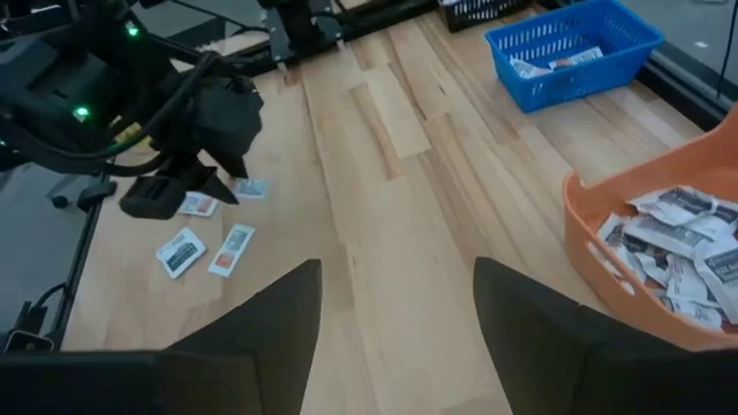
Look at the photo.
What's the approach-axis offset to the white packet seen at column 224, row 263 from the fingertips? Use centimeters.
27.9 centimeters.
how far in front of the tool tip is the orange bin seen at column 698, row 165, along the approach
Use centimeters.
22.6 centimeters.
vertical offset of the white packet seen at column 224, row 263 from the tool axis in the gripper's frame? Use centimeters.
15.0 centimeters down.
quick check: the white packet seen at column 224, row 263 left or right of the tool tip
Left.
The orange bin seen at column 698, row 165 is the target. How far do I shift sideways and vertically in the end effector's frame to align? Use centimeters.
28.5 centimeters right; 2.2 centimeters down.
